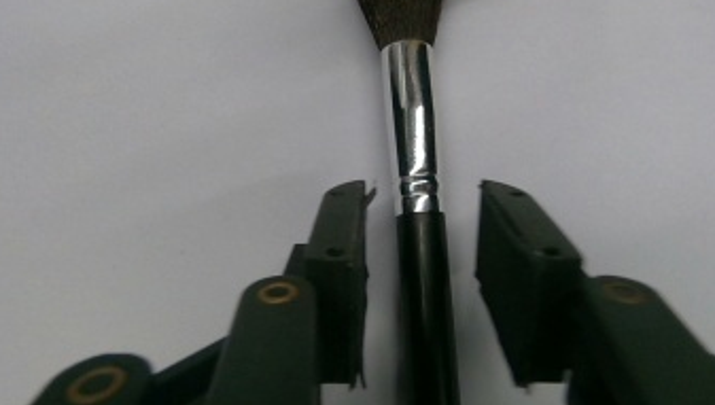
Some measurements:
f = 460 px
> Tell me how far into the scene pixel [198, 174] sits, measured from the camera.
~12.4 centimetres
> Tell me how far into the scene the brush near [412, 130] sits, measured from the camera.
~10.0 centimetres
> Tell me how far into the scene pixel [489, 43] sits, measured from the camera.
~13.2 centimetres
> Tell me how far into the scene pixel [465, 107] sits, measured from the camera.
~12.7 centimetres
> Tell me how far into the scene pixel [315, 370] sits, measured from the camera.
~5.6 centimetres
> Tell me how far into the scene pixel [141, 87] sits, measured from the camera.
~13.1 centimetres
